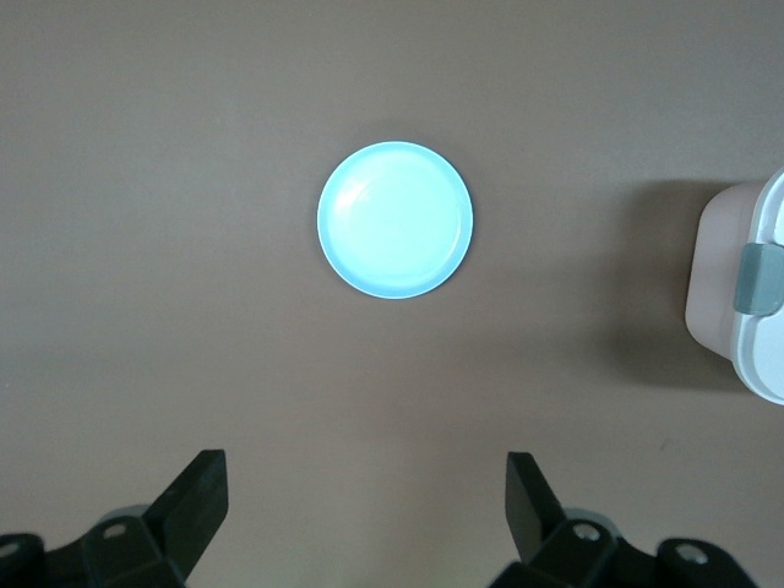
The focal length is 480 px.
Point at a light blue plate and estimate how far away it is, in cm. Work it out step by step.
Pixel: (396, 217)
Endpoints: (395, 142), (395, 298)
Apparent size = 298 - 142 = 156 px
Physical size ≈ 18.4 cm
Depth = focal length × physical size / apparent size = 480 × 18.4 / 156 = 56.6 cm
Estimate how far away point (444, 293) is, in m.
0.594
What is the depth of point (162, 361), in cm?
62.4
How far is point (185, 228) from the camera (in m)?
0.594
